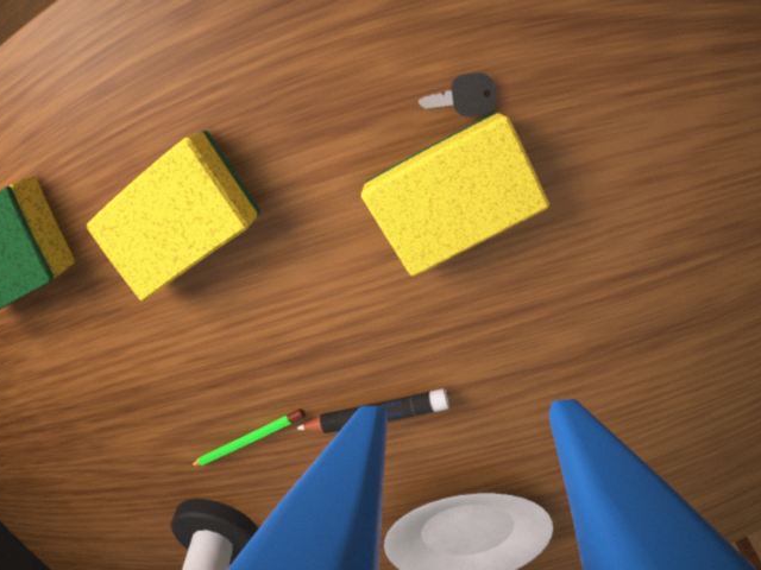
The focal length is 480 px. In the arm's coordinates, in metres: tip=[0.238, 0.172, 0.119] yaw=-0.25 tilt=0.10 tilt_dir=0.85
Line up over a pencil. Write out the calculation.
Pencil: pixel (251, 437)
Where the gripper would land: (433, 222)
Offset right in the picture ≈ -0.141 m
Offset up in the picture ≈ -0.170 m
Picture right, in the arm's axes = (cos(yaw), sin(yaw)) = (cos(-0.25), sin(-0.25)) = (0.969, -0.247)
Picture up, in the arm's axes = (-sin(yaw), cos(yaw)) = (0.247, 0.969)
Move = offset right * picture right + offset up * picture up = -0.141 * (0.969, -0.247) + (-0.170) * (0.247, 0.969) = (-0.179, -0.130) m
New position = tip + move = (0.238, 0.172) + (-0.179, -0.130) = (0.059, 0.042) m
Distance to move = sqrt((-0.179)^2 + (-0.130)^2) = 0.221 m
Lined up already (within 0.02 m)? 0.221 >= 0.02, so no
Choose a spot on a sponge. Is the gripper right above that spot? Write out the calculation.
Sponge: pixel (456, 194)
Where the gripper would land: (433, 222)
Offset right in the picture ≈ 0.012 m
Offset up in the picture ≈ 0.014 m
Picture right, in the arm's axes = (cos(yaw), sin(yaw)) = (cos(-0.25), sin(-0.25)) = (0.969, -0.247)
Picture up, in the arm's axes = (-sin(yaw), cos(yaw)) = (0.247, 0.969)
Move = offset right * picture right + offset up * picture up = 0.012 * (0.969, -0.247) + 0.014 * (0.247, 0.969) = (0.015, 0.011) m
New position = tip + move = (0.238, 0.172) + (0.015, 0.011) = (0.253, 0.183) m
Distance to move = sqrt(0.015^2 + 0.011^2) = 0.019 m
Lined up (within 0.02 m)? 0.019 < 0.02, so yes
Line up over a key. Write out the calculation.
Key: pixel (465, 95)
Where the gripper would land: (433, 222)
Offset right in the picture ≈ 0.020 m
Offset up in the picture ≈ 0.064 m
Picture right, in the arm's axes = (cos(yaw), sin(yaw)) = (cos(-0.25), sin(-0.25)) = (0.969, -0.247)
Picture up, in the arm's axes = (-sin(yaw), cos(yaw)) = (0.247, 0.969)
Move = offset right * picture right + offset up * picture up = 0.020 * (0.969, -0.247) + 0.064 * (0.247, 0.969) = (0.035, 0.057) m
New position = tip + move = (0.238, 0.172) + (0.035, 0.057) = (0.273, 0.229) m
Distance to move = sqrt(0.035^2 + 0.057^2) = 0.067 m
Lined up already (within 0.02 m)? 0.067 >= 0.02, so no
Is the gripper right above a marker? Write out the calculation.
Marker: pixel (392, 407)
Where the gripper would land: (433, 222)
Offset right in the picture ≈ -0.029 m
Offset up in the picture ≈ -0.137 m
Picture right, in the arm's axes = (cos(yaw), sin(yaw)) = (cos(-0.25), sin(-0.25)) = (0.969, -0.247)
Picture up, in the arm's axes = (-sin(yaw), cos(yaw)) = (0.247, 0.969)
Move = offset right * picture right + offset up * picture up = -0.029 * (0.969, -0.247) + (-0.137) * (0.247, 0.969) = (-0.062, -0.126) m
New position = tip + move = (0.238, 0.172) + (-0.062, -0.126) = (0.176, 0.046) m
Distance to move = sqrt((-0.062)^2 + (-0.126)^2) = 0.140 m
Lined up (within 0.02 m)? 0.140 >= 0.02, so no
